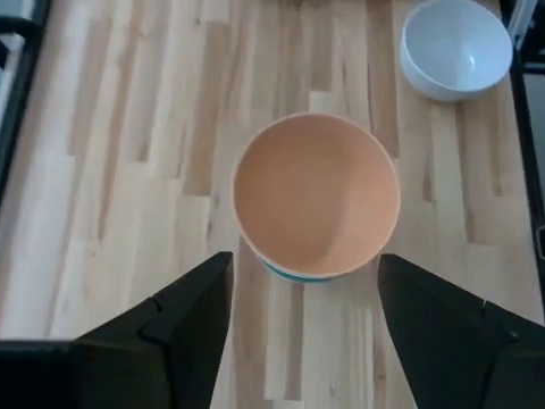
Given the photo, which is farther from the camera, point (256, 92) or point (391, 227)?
point (256, 92)

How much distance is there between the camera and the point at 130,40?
22.85 inches

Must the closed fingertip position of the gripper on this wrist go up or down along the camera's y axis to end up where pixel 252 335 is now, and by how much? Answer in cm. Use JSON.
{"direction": "down", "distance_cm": 14.5}

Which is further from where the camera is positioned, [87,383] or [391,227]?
[391,227]

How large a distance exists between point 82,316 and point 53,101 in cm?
31.5

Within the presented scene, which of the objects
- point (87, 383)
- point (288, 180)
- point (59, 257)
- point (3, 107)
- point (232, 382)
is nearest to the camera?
point (87, 383)

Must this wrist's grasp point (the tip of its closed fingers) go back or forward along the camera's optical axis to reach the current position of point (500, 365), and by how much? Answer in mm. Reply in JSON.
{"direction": "back", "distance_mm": 53}

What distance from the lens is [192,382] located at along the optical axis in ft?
0.240

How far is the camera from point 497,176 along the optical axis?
531 mm

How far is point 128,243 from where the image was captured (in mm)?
490

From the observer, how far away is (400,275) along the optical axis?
8.9 cm

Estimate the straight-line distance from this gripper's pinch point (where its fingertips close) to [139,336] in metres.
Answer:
0.059

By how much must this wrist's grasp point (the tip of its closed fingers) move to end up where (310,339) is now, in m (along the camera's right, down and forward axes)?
(0.036, 0.150, 0.353)

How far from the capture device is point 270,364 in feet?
1.485

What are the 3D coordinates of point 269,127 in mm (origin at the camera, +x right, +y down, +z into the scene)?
(-2, -70, 336)

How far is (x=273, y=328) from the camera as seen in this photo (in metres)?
0.464

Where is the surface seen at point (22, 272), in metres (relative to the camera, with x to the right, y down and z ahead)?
(-0.323, 0.087, 0.476)

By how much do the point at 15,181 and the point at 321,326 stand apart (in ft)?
1.510

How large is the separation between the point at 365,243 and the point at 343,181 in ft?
0.221

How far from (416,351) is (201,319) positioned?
50 mm

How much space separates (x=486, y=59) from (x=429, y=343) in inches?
22.70

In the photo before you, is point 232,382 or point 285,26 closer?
point 232,382

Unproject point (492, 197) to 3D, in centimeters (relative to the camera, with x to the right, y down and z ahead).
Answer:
(31.8, -1.1, 52.2)

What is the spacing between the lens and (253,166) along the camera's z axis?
34.2 cm

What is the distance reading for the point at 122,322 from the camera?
66 mm

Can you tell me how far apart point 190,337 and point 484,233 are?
1.759 feet

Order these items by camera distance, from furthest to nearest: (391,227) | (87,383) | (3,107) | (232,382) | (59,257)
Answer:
(3,107), (59,257), (232,382), (391,227), (87,383)
